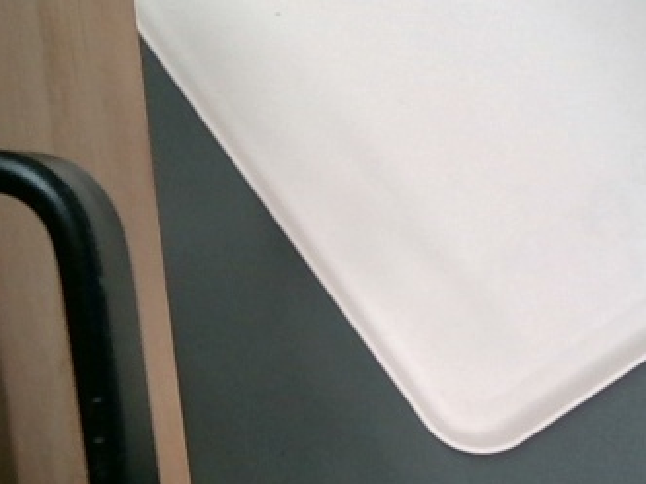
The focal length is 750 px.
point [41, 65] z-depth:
18.5 centimeters
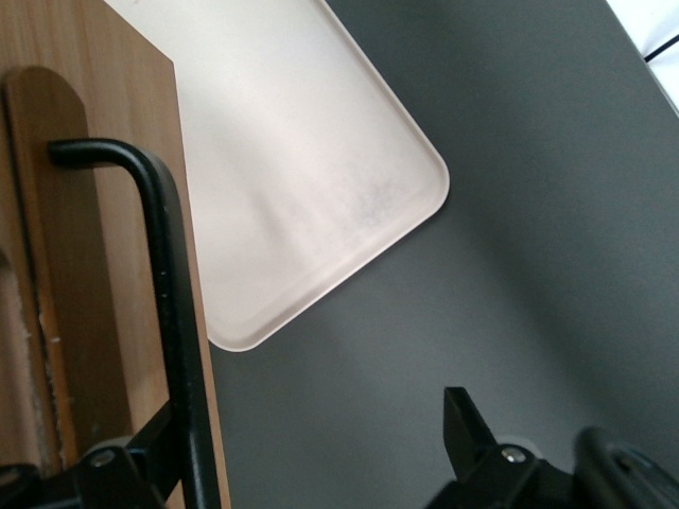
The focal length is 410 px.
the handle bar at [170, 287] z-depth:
11.4 centimeters
